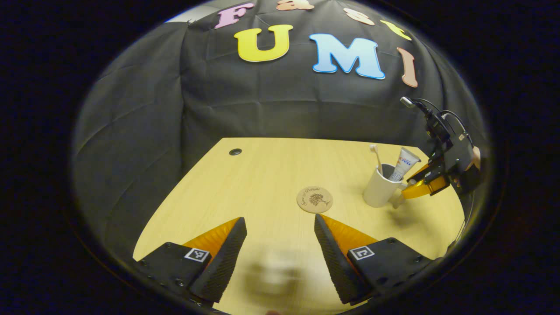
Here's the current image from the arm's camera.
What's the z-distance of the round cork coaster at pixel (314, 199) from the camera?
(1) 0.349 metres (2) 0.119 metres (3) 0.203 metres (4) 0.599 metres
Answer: 1
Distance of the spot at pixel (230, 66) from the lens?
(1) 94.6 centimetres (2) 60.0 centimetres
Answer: 2
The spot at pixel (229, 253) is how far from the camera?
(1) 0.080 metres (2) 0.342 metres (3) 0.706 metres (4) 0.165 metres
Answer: 1
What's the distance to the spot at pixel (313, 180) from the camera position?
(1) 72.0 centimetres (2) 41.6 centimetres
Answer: 2
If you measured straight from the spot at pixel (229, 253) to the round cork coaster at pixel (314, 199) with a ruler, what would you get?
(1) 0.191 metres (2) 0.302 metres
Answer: 2
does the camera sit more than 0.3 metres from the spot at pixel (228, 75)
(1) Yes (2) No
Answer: 1
